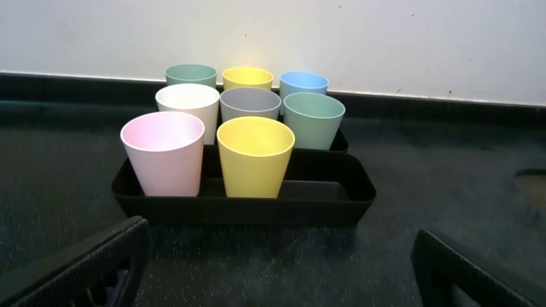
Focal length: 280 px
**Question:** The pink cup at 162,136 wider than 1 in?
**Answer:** yes

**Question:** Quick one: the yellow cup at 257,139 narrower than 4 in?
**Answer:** yes

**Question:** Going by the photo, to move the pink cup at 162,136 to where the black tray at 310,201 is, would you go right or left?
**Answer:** right

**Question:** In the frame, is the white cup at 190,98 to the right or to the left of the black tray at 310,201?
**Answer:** left

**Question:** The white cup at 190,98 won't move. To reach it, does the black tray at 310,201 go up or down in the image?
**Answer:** up

